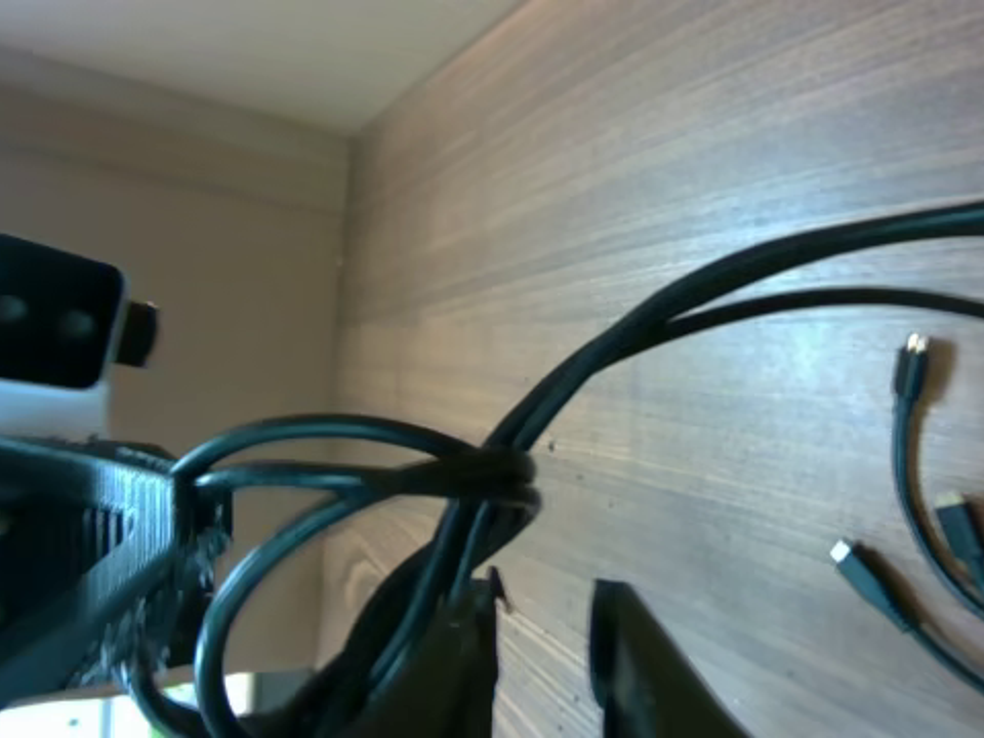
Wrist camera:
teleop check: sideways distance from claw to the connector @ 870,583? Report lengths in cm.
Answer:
right 14.0
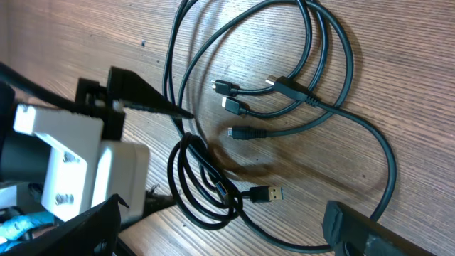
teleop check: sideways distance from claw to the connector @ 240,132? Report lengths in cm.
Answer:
right 1.6
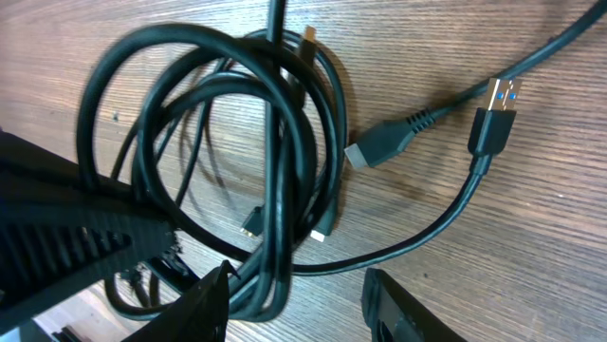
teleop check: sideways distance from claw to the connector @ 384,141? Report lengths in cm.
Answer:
right 4.6
